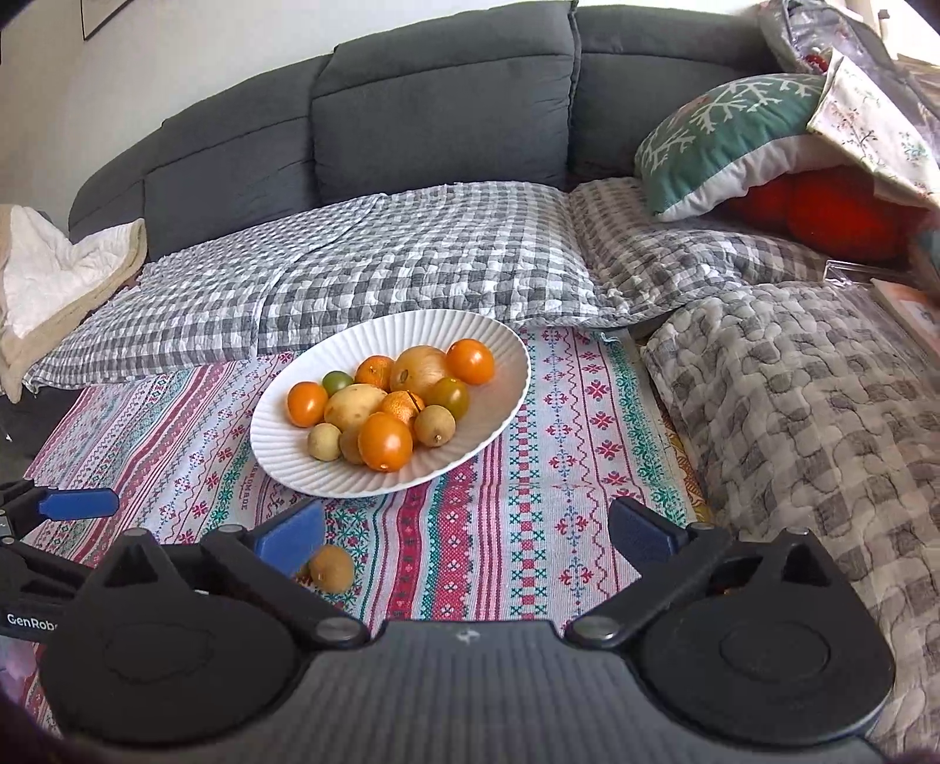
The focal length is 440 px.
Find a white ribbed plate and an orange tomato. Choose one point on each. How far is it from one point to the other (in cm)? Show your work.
White ribbed plate: at (279, 444), depth ≈ 29.3 cm
Orange tomato: at (386, 444), depth ≈ 25.1 cm
Offset in the image plane ≈ 8.8 cm
Depth offset = 29.3 - 25.1 = 4.2 cm
Straight-line distance = √(offset in the image plane² + depth offset²) = √(8.8² + 4.2²) = 9.8 cm
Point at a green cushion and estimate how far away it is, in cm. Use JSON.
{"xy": [742, 133], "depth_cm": 31.2}
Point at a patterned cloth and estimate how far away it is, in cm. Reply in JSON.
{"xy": [804, 406], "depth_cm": 19.3}
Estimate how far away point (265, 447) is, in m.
0.284
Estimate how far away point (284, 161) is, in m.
0.852
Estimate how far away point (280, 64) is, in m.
0.879
